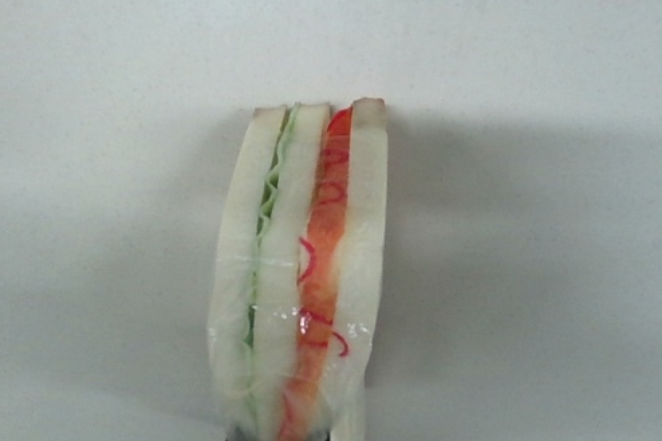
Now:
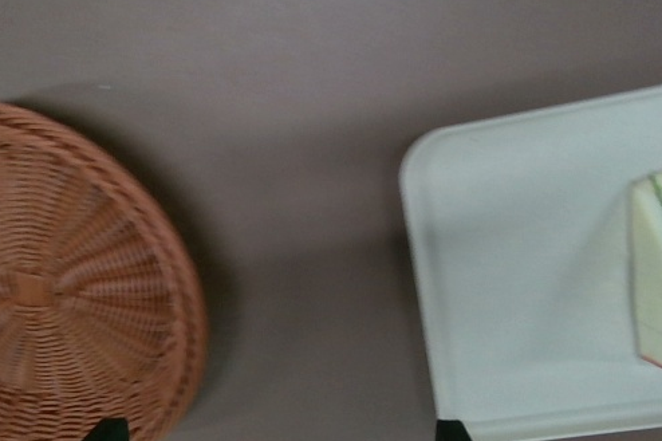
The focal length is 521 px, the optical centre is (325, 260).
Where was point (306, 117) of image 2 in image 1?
out of view
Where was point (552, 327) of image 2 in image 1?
[123, 340]
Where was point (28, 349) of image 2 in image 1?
out of view
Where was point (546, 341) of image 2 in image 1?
[113, 360]
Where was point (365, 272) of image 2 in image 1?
out of view
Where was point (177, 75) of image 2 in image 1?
out of view
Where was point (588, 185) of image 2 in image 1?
[180, 96]
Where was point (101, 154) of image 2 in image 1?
out of view
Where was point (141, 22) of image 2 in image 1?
out of view
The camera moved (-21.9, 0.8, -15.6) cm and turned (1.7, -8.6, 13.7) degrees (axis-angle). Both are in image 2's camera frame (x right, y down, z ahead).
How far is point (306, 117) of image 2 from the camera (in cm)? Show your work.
Same point in image 1: out of view, so can't triangulate
Estimated depth ~ 35.6 cm
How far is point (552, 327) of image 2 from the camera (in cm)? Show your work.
Same point in image 1: (123, 340)
Lens distortion: small
Corrected for the turn = (123, 340) rotated by (-1.7, 8.6, -13.7) degrees = (232, 387)
Shift in x = 232 - 552 = -320 px
Pixels from centre = 232 - 325 = -93 px
Depth = (focal length * move right - pixels from centre * move ahead) / shift = (521 * (-21.9) - (-93) * (-15.6)) / (-320) = (-11409.9 - 1450.8) / (-320) = -12860.7 / (-320) = 40.2 cm
